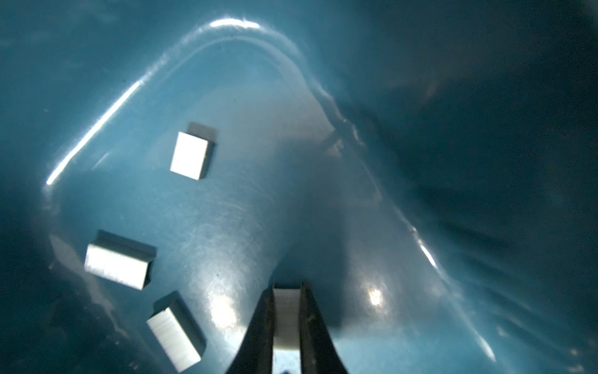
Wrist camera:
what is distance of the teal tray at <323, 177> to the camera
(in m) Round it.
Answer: 0.09 m
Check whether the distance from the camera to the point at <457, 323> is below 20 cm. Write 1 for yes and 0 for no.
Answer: 1
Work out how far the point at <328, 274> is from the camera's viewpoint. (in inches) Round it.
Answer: 4 in
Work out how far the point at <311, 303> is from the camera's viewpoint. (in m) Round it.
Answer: 0.08 m
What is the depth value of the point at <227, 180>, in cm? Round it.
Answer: 9 cm
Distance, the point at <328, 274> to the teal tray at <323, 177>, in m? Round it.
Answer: 0.04 m
